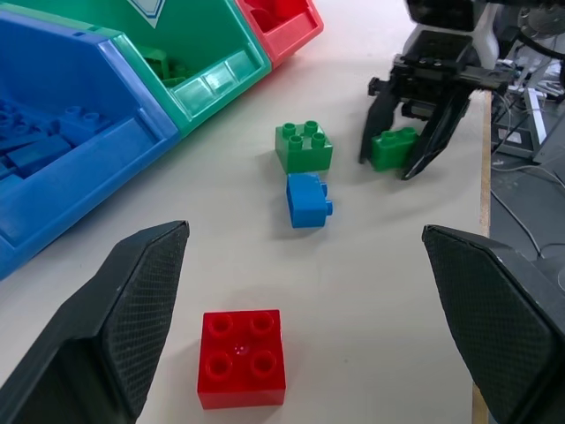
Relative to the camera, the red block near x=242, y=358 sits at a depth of 5 in.
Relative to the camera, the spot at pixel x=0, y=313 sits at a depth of 6 in.
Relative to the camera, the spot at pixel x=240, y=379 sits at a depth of 5 in.
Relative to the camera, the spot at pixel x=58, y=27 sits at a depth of 8 in.
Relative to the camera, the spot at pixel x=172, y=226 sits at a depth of 4 in.
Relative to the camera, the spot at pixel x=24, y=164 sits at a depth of 8 in.
